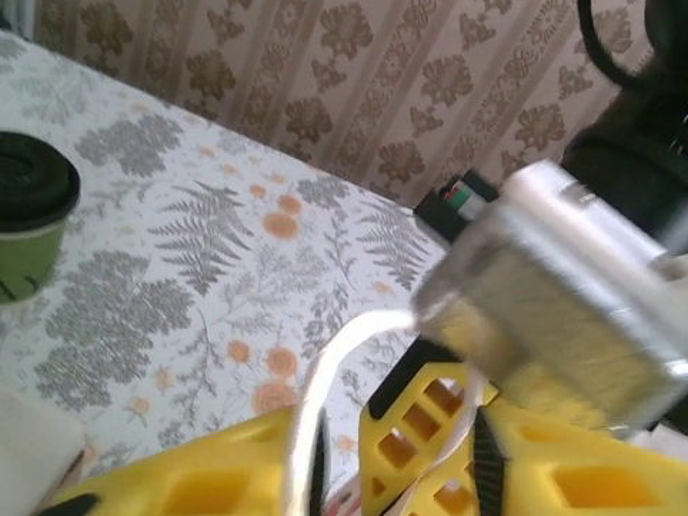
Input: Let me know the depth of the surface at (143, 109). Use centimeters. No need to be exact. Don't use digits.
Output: Sixty-seven centimetres
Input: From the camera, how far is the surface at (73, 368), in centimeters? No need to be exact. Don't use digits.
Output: Forty-three centimetres
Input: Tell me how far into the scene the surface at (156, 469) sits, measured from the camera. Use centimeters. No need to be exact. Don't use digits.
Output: Seven centimetres
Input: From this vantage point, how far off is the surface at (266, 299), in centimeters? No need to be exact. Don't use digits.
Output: Fifty-five centimetres
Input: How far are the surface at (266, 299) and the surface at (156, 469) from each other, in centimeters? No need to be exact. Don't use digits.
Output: Forty-eight centimetres
